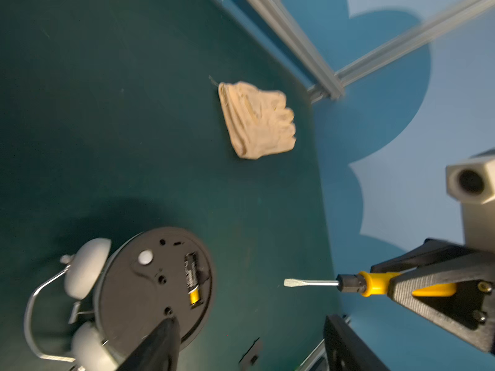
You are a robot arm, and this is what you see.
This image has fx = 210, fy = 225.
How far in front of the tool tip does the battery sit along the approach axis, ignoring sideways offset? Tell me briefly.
About 105 mm, forward only.
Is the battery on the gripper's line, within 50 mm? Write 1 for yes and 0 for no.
0
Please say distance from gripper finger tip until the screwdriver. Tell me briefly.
About 110 mm.
